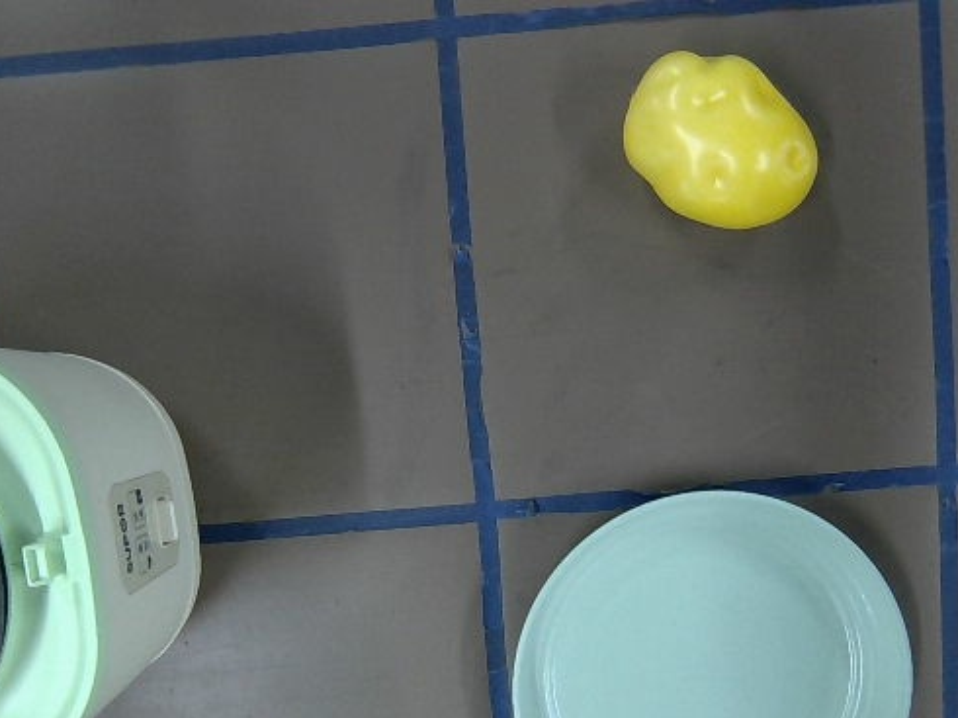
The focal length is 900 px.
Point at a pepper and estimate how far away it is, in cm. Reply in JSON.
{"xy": [722, 137], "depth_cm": 40.6}
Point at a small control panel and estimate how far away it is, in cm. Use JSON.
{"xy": [147, 538], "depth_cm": 37.1}
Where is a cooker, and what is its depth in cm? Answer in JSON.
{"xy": [49, 492], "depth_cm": 30.9}
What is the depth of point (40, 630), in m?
0.315
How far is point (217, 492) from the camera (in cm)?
46.9
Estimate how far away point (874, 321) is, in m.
0.461
